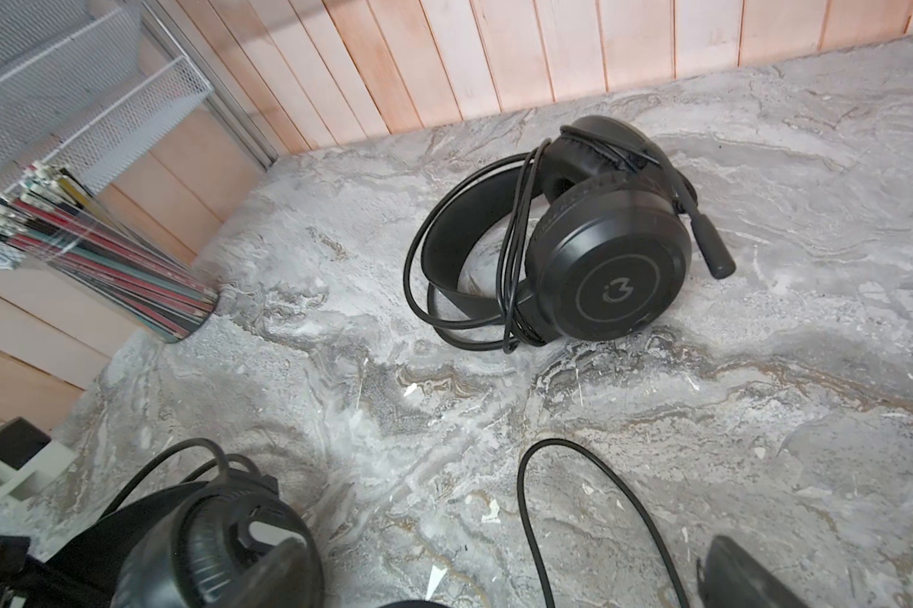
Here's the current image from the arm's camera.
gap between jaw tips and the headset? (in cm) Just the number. 16.9
